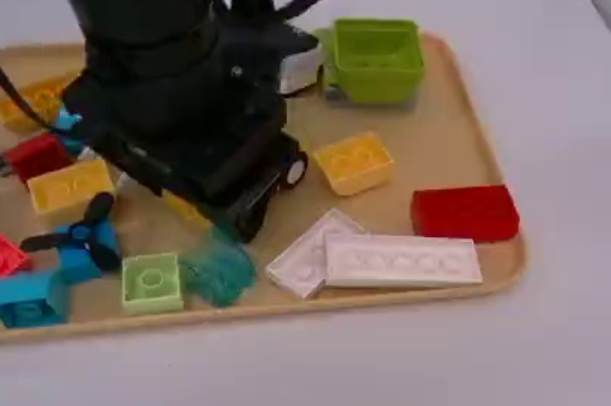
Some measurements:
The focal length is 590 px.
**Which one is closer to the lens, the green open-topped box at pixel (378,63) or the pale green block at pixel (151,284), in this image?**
the pale green block

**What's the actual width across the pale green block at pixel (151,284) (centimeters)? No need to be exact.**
3 cm

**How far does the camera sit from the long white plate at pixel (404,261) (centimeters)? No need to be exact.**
36 cm

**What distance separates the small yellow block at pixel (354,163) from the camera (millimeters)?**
398 mm

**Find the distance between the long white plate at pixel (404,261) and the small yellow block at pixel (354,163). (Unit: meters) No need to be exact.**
0.08 m

